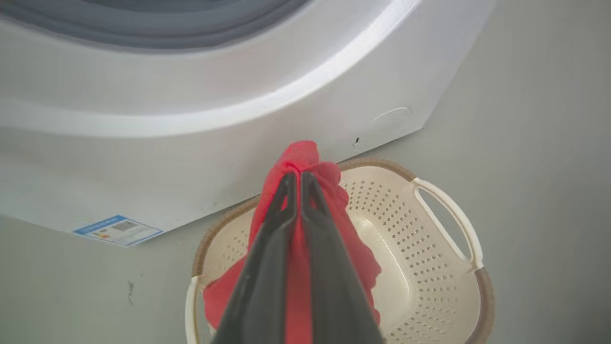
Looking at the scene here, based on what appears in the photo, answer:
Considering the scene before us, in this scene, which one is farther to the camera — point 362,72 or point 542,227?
point 542,227

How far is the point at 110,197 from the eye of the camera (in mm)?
289

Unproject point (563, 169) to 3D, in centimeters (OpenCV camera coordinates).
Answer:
(50.8, 0.5, 43.6)

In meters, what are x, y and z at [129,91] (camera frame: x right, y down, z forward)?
(-0.157, -0.068, 0.210)

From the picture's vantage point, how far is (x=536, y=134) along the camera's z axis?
1.572 ft

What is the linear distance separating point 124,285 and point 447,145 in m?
0.683

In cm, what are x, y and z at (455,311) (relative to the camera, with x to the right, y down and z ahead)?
(17.9, 17.1, 27.0)

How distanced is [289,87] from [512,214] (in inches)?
17.73

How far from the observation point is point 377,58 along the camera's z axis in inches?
10.23

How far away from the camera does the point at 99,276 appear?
431 millimetres

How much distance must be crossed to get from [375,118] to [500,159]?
30.7 centimetres

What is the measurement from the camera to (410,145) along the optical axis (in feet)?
1.634

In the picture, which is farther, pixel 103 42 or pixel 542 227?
pixel 542 227

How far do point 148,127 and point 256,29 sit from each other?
143 mm

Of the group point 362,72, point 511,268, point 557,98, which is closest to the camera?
point 362,72

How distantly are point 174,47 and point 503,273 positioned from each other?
1.766 ft

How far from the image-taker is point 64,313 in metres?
0.405

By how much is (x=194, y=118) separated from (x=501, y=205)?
520 mm

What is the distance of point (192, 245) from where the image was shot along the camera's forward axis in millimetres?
438

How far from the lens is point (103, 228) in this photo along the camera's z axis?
34.2 cm

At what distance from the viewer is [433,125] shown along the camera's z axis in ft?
1.695

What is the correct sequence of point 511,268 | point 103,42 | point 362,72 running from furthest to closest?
point 511,268 > point 362,72 > point 103,42

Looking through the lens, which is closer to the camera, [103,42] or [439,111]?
[103,42]
